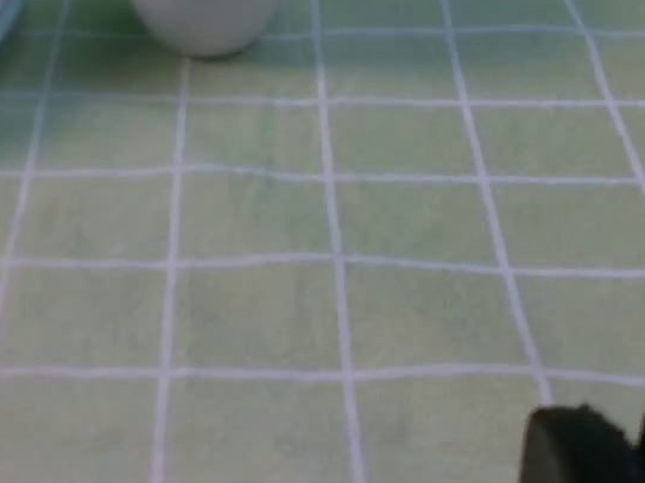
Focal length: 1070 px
Q1. Compute the depth of the spot at pixel (576, 100) in camera coordinates.
A1. It's about 374 mm away.

Q2. Tell me how far it is between the spot at pixel (24, 107) and the spot at pixel (128, 164).
A2. ~48 mm

Q3. Need depth of the spot at pixel (440, 124) from the camera.
A3. Around 361 mm.

Q4. which one is more distant the spot at pixel (11, 63) or the spot at pixel (539, 291)
A4. Farther: the spot at pixel (11, 63)

Q5. Depth to the spot at pixel (128, 164), please.
A5. Close to 339 mm.

Q6. The spot at pixel (423, 373) is how far from the camera?
A6. The camera is 286 mm from the spot at pixel (423, 373).

